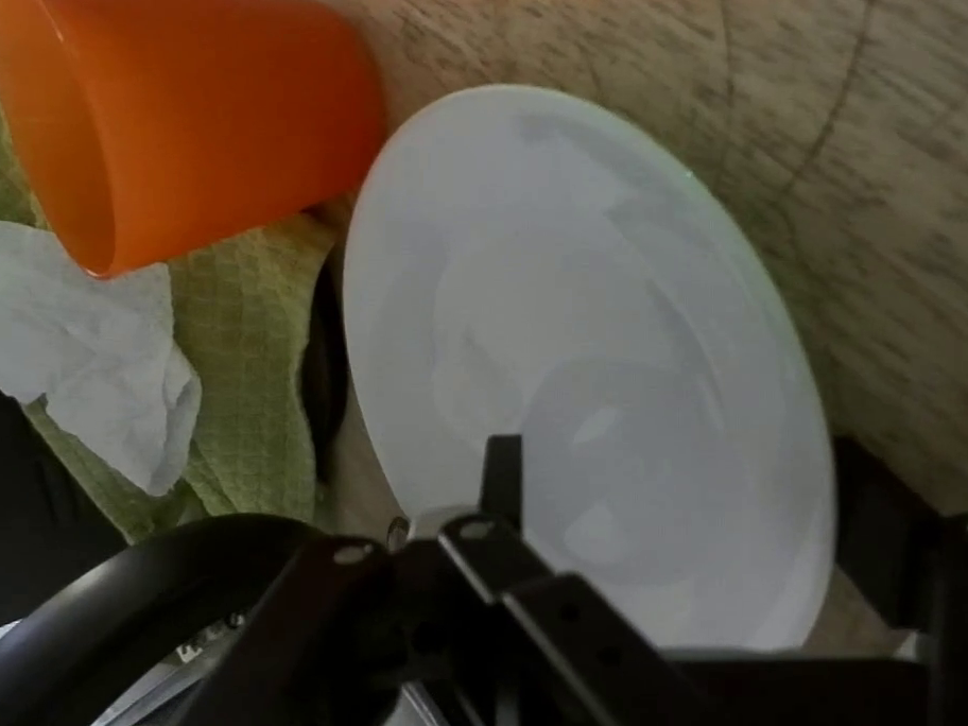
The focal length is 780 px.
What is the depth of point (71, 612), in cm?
21.1
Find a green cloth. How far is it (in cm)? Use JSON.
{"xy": [240, 279], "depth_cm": 28.3}
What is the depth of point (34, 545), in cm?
45.2
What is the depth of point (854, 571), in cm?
15.0
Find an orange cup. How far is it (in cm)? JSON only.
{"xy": [193, 107], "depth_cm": 18.5}
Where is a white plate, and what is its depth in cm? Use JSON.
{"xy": [566, 311], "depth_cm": 20.5}
